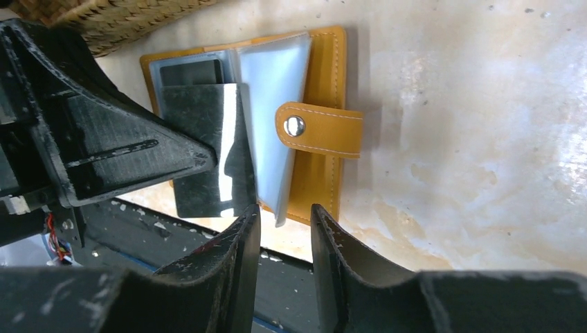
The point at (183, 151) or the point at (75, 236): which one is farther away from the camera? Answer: the point at (75, 236)
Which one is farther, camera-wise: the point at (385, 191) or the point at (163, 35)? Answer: the point at (163, 35)
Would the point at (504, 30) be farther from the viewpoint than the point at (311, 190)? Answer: nope
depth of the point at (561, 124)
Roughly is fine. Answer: 12 cm
